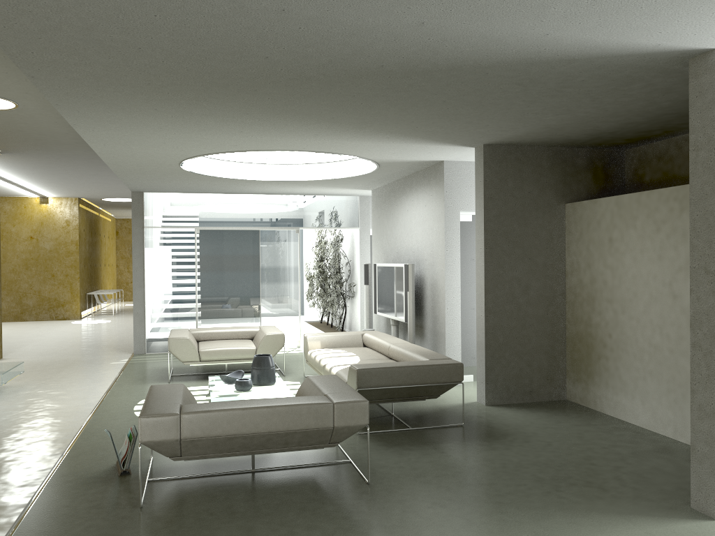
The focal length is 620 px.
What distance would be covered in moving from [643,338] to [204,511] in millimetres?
3963

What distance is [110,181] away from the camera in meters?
13.5

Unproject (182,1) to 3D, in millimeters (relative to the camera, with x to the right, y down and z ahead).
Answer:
(-793, -1211, 2809)

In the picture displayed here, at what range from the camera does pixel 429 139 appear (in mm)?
6079

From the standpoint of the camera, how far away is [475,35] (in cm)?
329

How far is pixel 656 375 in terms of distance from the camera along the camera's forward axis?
5334mm

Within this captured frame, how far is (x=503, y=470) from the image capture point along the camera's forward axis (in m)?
4.44

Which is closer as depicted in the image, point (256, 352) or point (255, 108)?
point (255, 108)

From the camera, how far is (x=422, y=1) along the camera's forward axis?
284cm

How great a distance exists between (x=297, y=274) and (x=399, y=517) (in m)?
7.52

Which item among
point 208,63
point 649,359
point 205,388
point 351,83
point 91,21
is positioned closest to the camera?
point 91,21

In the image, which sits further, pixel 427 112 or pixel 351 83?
pixel 427 112

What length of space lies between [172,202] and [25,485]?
22.2 ft

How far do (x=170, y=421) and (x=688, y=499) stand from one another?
10.7 ft

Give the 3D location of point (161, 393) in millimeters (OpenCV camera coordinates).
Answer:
(-1403, 898, 4436)

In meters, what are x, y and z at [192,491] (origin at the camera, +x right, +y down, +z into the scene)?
(-1.09, 1.48, 4.09)

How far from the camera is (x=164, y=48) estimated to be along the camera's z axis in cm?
343

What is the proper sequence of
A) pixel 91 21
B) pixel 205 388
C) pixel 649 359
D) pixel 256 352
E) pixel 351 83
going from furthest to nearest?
pixel 256 352, pixel 205 388, pixel 649 359, pixel 351 83, pixel 91 21

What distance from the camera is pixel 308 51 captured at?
138 inches

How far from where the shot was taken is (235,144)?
20.4ft

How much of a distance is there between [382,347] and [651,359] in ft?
9.41

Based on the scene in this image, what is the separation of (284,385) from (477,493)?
3.00 metres

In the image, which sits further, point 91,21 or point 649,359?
point 649,359
